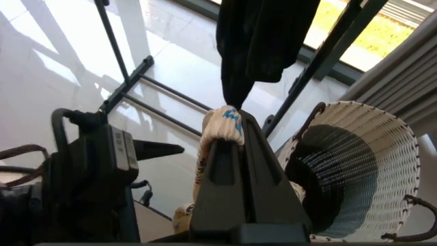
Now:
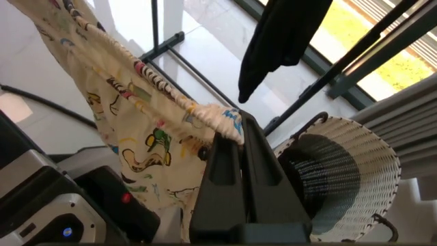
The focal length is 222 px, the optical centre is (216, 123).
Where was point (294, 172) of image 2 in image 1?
[304, 166]
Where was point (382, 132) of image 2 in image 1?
[379, 101]
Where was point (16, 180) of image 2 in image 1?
out of view
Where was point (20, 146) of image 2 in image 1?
out of view
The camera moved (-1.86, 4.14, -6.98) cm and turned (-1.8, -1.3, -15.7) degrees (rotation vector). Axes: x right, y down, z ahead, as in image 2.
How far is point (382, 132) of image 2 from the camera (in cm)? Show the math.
Match in image 1: (379, 101)
Lens distortion: small
Without the rotation = (379, 101) rotated by (1.8, 1.3, 15.7) degrees = (388, 140)
Parallax in y = 140 - 132 = 8 px, too small to triangulate
Depth ~ 122.5 cm
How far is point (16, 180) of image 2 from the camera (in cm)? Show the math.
Match in image 1: out of view, so can't triangulate
Depth ~ 44.5 cm
